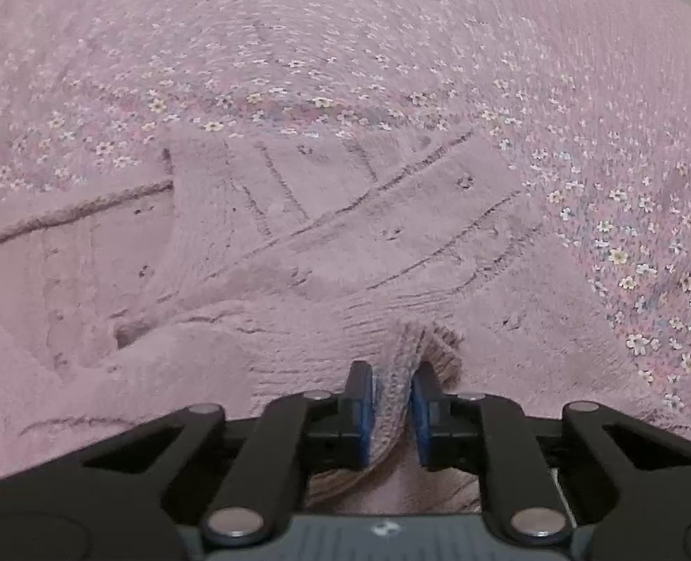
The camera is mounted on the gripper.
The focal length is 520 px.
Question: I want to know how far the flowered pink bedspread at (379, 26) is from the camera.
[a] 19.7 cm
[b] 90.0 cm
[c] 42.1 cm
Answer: c

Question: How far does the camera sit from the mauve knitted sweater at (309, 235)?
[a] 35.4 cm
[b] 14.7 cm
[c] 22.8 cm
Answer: c

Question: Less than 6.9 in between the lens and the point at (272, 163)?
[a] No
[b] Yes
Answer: a

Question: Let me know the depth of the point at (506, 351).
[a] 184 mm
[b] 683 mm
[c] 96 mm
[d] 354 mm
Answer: a

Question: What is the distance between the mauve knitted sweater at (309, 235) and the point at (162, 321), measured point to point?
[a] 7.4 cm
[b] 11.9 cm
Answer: a

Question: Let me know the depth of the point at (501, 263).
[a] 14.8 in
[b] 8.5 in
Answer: b

